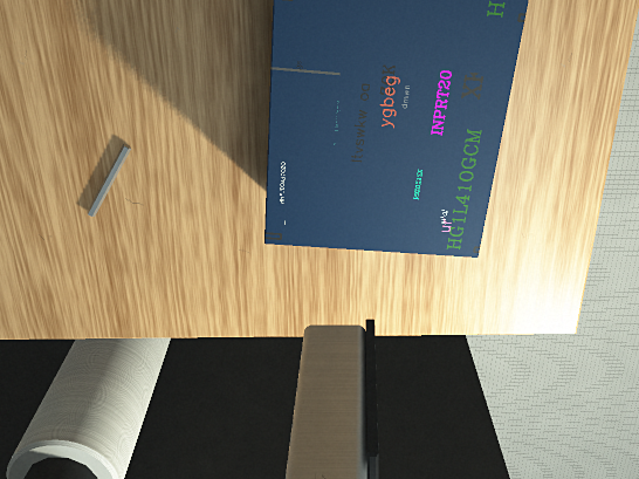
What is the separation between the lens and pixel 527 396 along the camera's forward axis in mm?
1379

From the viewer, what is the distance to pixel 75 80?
458mm

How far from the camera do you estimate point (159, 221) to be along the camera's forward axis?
1.643ft

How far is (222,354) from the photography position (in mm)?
1001

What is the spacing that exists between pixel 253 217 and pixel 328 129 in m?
0.124

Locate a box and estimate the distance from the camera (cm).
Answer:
[390, 94], 38.6 cm

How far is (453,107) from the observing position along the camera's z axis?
38.9 centimetres

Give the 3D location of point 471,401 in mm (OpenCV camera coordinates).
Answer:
(195, 208, 900)

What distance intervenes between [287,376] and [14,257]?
502 mm

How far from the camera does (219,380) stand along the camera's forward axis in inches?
37.35

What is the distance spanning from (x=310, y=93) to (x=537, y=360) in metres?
1.088

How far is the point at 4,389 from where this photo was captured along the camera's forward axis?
0.939 metres

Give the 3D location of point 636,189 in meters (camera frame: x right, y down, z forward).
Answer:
(0.535, -0.085, 1.183)

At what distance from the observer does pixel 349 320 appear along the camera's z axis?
53.6 centimetres
